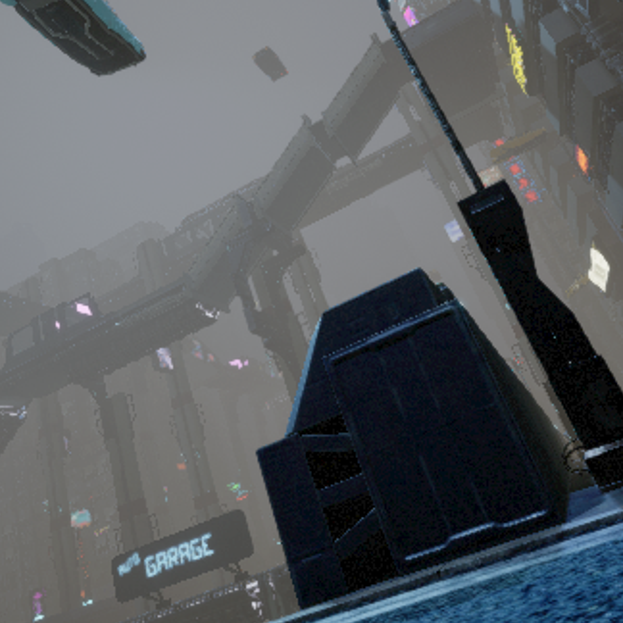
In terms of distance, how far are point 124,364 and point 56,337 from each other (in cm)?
527

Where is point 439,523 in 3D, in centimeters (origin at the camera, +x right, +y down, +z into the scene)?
(88, 144, 464)

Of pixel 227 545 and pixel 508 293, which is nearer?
pixel 508 293

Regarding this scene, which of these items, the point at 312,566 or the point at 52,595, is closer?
the point at 312,566

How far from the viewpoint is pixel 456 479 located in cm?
464

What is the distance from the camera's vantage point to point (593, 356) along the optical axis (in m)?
5.94

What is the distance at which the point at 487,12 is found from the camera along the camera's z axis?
35300 millimetres

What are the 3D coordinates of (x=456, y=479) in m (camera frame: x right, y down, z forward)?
(1.01, 1.14, 4.64)

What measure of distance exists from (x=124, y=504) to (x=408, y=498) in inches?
1829

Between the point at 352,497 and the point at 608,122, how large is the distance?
1009 inches

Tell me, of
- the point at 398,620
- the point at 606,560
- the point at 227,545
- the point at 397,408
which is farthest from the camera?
the point at 227,545

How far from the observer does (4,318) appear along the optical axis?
201ft

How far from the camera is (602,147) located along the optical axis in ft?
91.5

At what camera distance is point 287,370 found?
1736 inches

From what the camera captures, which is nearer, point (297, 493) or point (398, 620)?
point (398, 620)

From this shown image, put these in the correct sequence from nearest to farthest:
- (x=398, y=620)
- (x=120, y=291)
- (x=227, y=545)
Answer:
(x=398, y=620), (x=227, y=545), (x=120, y=291)

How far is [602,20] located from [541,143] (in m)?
25.2

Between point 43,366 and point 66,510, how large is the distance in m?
22.6

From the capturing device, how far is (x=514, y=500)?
449 cm

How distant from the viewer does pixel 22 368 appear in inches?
1788

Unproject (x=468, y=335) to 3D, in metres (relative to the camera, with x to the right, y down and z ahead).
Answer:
(1.17, 0.14, 4.78)

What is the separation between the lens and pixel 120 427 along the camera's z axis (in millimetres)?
48535

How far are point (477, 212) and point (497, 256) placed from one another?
0.54 m
